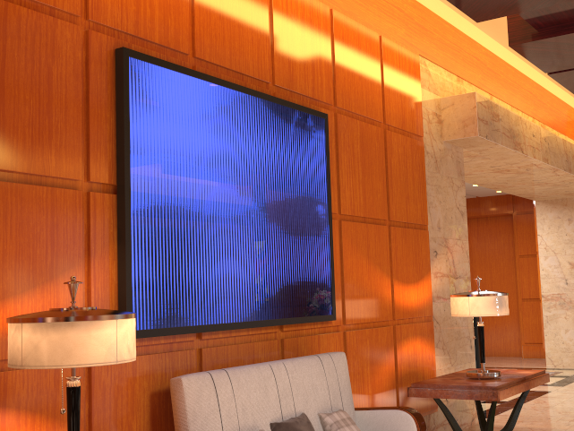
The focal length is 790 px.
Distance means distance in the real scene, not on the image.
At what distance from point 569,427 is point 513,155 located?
2909 millimetres

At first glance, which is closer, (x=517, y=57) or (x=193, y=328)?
(x=193, y=328)

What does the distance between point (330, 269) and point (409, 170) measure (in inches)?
67.7

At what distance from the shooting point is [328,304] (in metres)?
5.43

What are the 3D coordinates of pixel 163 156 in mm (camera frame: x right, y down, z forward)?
(-649, -310, 4168)

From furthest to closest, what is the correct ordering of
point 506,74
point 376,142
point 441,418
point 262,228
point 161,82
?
point 506,74 → point 441,418 → point 376,142 → point 262,228 → point 161,82

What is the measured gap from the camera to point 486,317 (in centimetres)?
1531

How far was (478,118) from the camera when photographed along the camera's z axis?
7.48 metres

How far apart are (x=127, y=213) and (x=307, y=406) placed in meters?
1.62

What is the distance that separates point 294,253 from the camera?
202 inches

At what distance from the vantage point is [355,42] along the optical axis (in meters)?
6.21

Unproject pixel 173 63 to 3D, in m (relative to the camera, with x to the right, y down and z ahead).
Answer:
(-0.61, -0.82, 4.29)

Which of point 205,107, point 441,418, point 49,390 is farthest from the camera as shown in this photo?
point 441,418

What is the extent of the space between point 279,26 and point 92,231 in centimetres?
221

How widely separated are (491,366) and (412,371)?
291 inches

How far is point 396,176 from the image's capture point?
260 inches

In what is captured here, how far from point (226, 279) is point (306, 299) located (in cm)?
86

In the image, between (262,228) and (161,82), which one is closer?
(161,82)

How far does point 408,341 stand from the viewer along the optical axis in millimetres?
6537

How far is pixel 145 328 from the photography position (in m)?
3.95

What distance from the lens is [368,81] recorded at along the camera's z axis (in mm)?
6327

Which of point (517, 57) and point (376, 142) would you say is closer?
point (376, 142)

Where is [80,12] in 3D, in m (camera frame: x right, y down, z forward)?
(-1.00, -0.98, 3.83)
